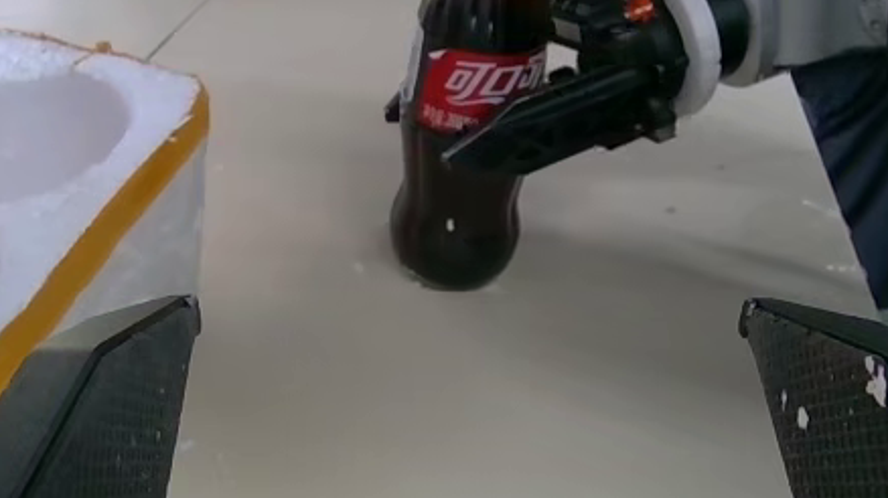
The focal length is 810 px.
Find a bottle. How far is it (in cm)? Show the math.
Location: (483, 17)
Endpoints: (416, 38), (544, 60)
Size in pixels = √((544 - 416)² + (60 - 38)²) = 130 px
Physical size ≈ 4.7 cm
Distance = focal length × physical size / size in pixels = 810 × 4.7 / 130 = 29.3 cm
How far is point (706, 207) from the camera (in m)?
0.408
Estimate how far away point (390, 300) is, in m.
0.337
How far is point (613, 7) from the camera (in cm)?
31.7
